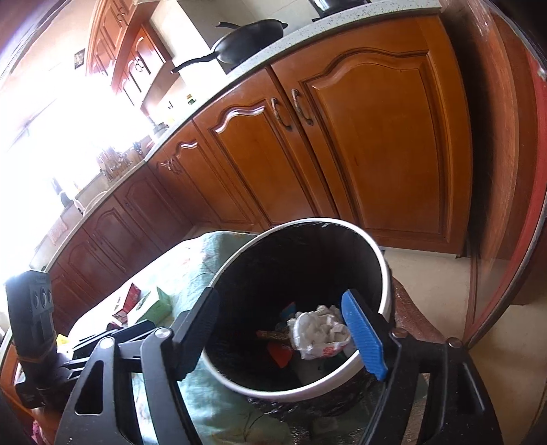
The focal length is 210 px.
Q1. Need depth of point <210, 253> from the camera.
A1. Point <210, 253> sits about 14.0 in away.

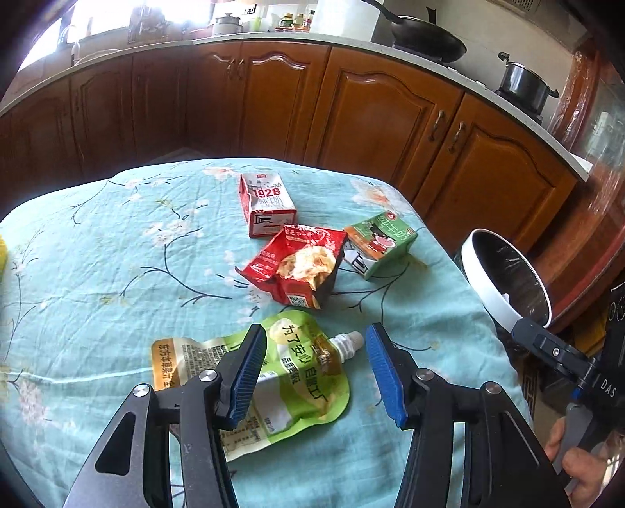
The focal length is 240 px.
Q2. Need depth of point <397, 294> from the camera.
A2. Point <397, 294> sits about 10.6 in away.

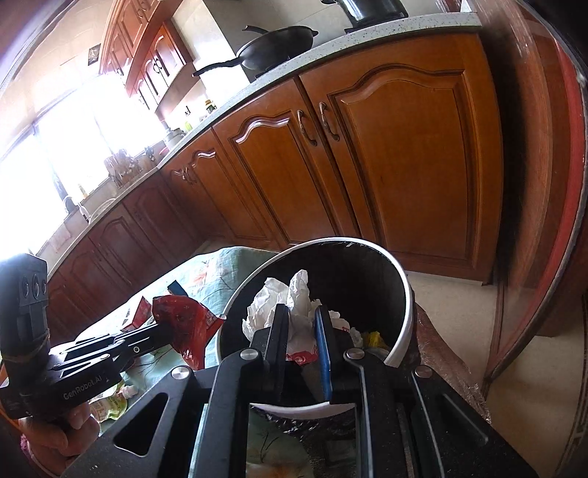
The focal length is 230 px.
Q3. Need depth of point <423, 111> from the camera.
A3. Point <423, 111> sits about 14.3 in away.

